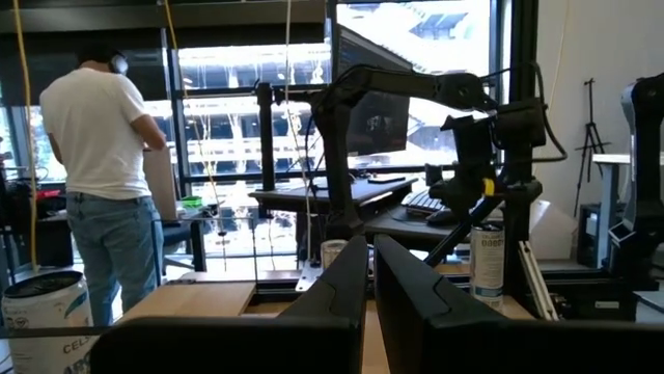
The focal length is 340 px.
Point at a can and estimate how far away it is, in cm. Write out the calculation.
Position in the image: (488, 233)
Edges: (470, 266), (503, 266)
Size in pixels = 503 − 470 = 33 px
Actual size ≈ 5.6 cm
Depth = focal length × actual size / size in pixels = 340 × 5.6 / 33 = 57.7 cm
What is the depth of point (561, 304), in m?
0.659
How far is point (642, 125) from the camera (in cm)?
60.9
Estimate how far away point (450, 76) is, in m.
0.559
